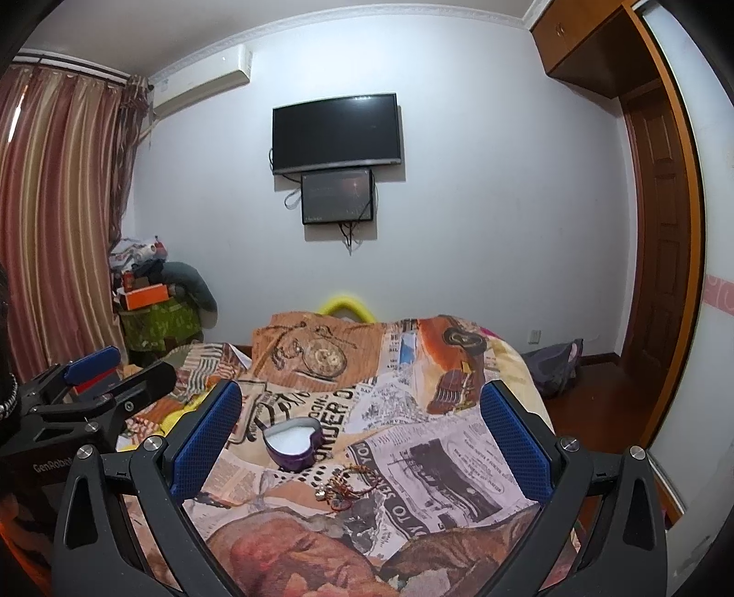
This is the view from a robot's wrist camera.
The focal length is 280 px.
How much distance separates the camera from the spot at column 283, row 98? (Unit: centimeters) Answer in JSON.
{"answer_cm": 139.7}
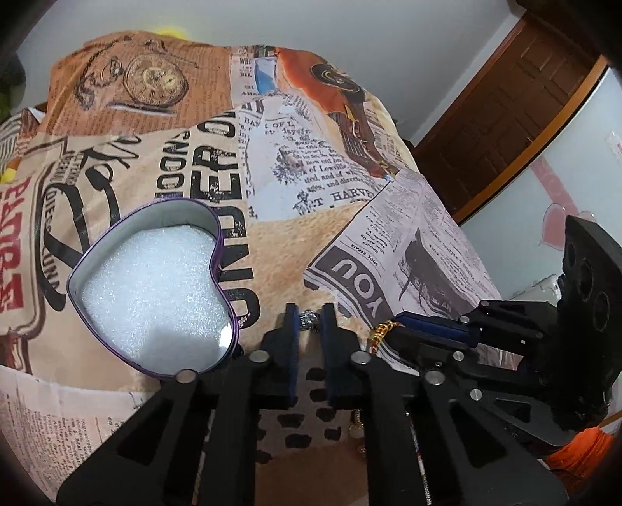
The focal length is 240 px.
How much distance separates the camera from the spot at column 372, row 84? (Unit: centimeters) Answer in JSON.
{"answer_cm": 131.4}
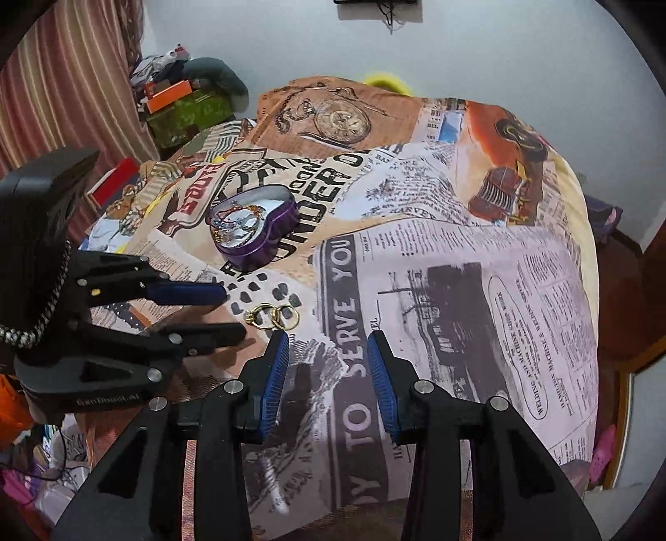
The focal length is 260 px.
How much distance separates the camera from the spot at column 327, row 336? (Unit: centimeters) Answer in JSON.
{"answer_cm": 16.8}
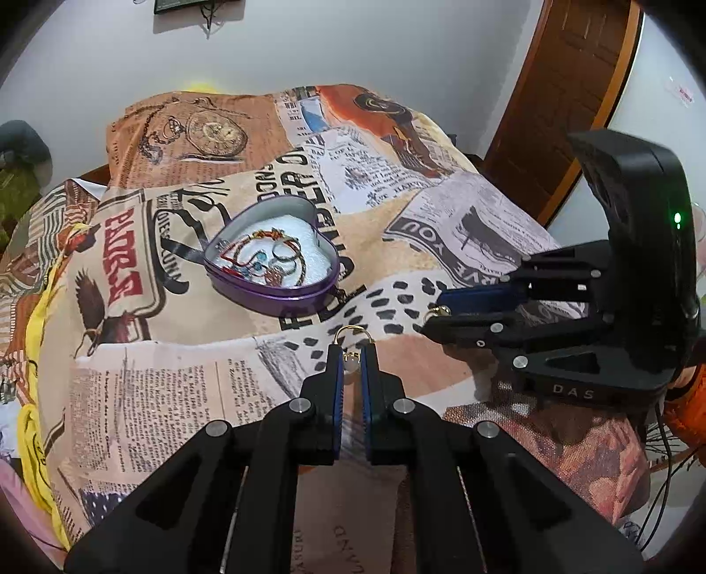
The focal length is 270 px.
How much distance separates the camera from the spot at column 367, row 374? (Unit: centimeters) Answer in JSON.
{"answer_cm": 10.0}
